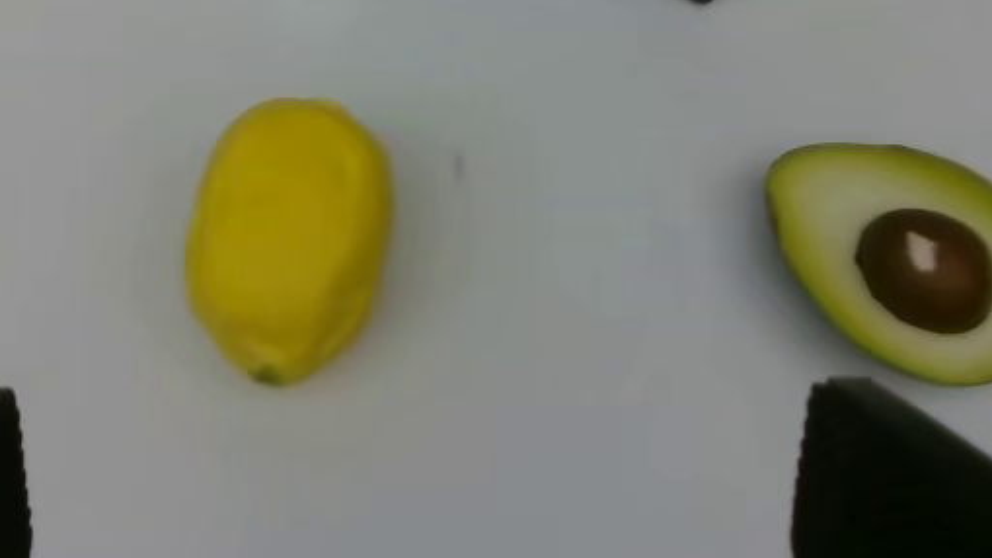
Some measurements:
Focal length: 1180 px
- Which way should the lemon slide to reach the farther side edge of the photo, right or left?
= right
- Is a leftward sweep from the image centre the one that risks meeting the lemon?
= yes
